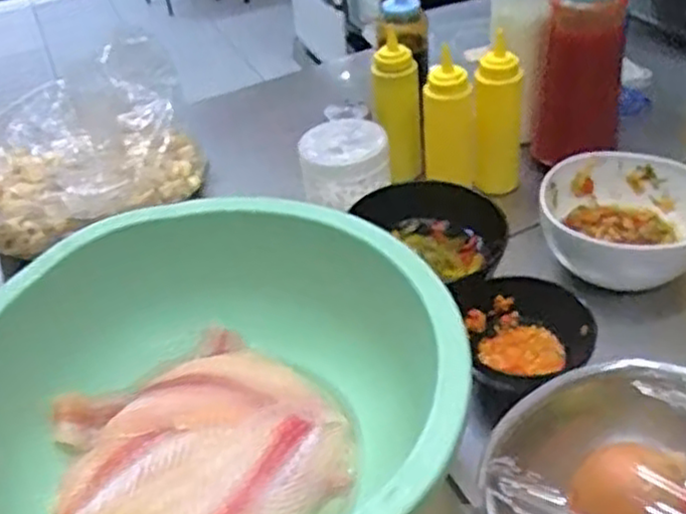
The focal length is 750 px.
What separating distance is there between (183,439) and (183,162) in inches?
15.76

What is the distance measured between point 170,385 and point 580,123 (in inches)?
19.63

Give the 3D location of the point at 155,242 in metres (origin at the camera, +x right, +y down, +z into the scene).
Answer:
(-0.153, -0.012, 0.606)

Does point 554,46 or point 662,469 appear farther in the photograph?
point 554,46

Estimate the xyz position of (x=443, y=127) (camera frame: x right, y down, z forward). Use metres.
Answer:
(0.102, -0.132, 0.757)

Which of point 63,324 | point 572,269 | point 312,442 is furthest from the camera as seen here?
point 572,269

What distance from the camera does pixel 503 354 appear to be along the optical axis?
62.3 centimetres

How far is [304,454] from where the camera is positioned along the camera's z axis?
1.786 feet

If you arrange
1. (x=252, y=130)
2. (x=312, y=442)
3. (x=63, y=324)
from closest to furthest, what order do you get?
(x=312, y=442)
(x=63, y=324)
(x=252, y=130)

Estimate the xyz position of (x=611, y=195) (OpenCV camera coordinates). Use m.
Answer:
(0.262, -0.060, 0.733)

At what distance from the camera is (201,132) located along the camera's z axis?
0.93m

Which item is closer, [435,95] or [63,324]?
[63,324]

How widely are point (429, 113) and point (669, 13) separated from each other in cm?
48.5

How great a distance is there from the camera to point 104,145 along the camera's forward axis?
2.486 ft

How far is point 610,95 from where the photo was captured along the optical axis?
0.77 meters

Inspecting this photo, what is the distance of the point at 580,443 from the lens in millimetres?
509

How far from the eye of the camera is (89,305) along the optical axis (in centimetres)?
61.2

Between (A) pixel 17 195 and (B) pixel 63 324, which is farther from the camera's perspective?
(A) pixel 17 195

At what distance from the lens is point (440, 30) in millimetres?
1150

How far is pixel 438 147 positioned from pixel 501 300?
201 millimetres

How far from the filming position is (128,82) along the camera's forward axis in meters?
0.66

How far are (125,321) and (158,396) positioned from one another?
0.09 meters

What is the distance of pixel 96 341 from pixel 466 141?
413 mm
